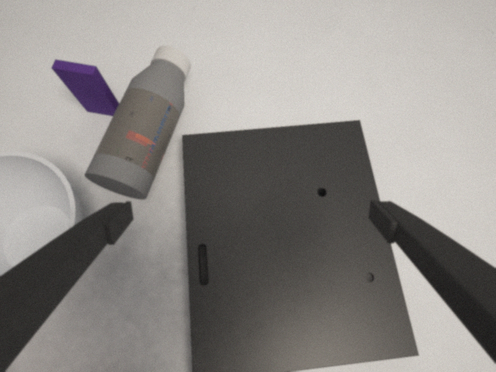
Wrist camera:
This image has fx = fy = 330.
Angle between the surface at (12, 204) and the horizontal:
55°
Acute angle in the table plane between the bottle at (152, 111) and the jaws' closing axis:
74°
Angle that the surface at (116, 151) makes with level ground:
2°
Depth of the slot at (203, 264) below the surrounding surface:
1.2 cm
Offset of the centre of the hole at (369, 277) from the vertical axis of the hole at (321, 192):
6.6 cm
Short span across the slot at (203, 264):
0.6 cm
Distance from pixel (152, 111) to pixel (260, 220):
10.9 cm
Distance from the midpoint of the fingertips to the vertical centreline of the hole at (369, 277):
8.5 cm
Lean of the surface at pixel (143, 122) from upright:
67°
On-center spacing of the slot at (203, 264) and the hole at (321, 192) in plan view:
9.9 cm
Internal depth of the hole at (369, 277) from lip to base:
0.3 cm
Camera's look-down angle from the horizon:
71°
